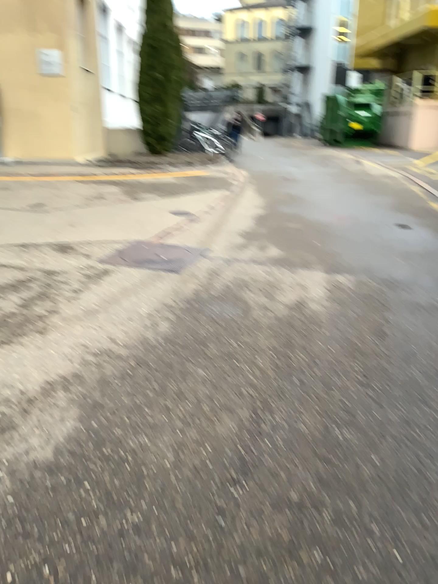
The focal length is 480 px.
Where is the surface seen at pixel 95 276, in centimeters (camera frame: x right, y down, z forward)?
(-102, -8, 405)

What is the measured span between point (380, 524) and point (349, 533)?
0.13 meters

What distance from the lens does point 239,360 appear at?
2771 millimetres

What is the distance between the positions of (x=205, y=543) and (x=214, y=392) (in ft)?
2.98

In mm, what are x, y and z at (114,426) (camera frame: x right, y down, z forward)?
(-465, 631, 2166)

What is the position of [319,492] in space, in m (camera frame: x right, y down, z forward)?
(0.39, 0.79, 1.84)

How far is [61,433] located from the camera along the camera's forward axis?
212 cm

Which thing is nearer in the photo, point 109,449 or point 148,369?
point 109,449

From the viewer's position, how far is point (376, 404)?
94.6 inches

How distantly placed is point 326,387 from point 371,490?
713 millimetres

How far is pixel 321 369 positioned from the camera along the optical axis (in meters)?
2.70

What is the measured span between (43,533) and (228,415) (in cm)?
93

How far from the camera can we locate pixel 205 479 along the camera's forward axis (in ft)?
6.13

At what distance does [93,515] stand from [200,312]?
1.83 meters

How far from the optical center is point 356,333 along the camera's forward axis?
10.4 feet

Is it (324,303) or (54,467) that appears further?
(324,303)

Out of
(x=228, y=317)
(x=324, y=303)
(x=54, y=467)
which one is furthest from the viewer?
(x=324, y=303)

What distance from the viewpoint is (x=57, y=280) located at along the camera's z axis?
3.90 metres

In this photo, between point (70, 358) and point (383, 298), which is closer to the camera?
point (70, 358)

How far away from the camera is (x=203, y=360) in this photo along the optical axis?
2.75 metres

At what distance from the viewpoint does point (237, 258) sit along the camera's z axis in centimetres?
468

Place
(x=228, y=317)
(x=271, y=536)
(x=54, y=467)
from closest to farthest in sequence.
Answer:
(x=271, y=536), (x=54, y=467), (x=228, y=317)

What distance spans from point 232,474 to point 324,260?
119 inches
